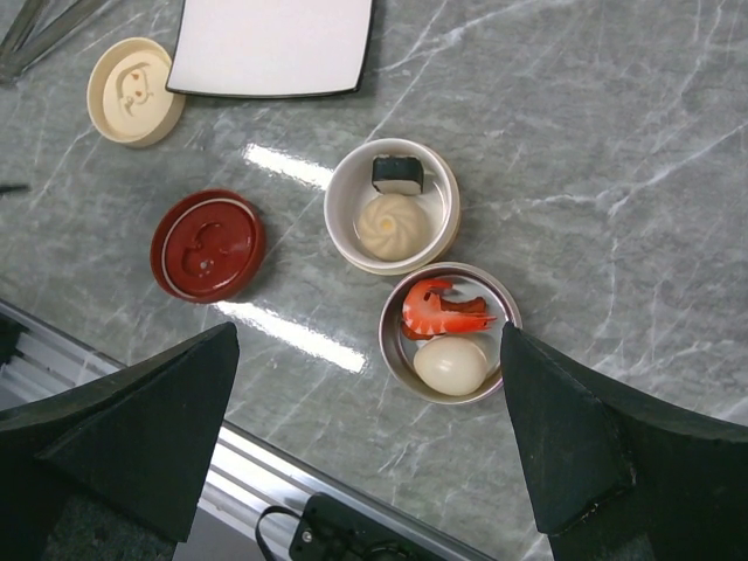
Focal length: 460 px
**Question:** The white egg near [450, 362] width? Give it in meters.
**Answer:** Around 0.060 meters

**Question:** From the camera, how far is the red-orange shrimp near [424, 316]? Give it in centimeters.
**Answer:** Around 37.6 centimeters

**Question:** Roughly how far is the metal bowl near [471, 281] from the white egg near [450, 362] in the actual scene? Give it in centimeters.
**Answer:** Around 7.2 centimeters

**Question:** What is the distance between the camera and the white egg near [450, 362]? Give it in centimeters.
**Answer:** Around 37.1 centimeters

